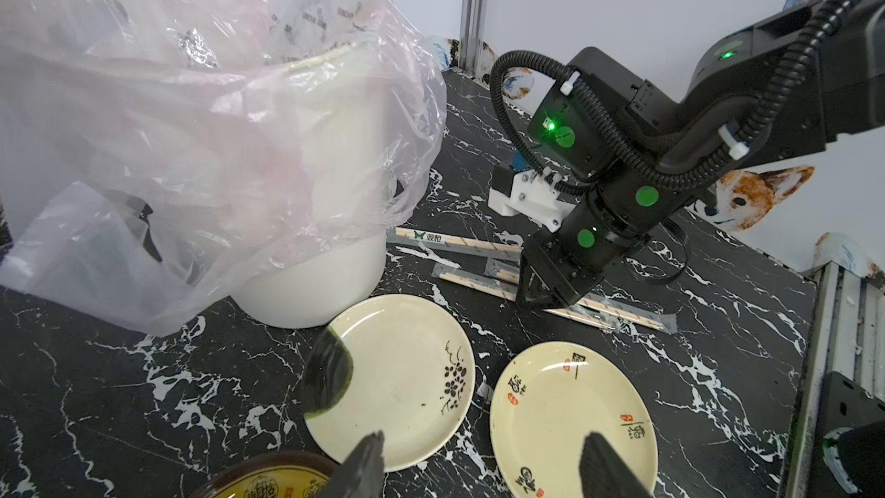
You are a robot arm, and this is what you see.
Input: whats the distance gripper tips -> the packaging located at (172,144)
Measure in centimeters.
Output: 19.1 cm
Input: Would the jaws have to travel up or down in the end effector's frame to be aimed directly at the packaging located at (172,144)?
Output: up
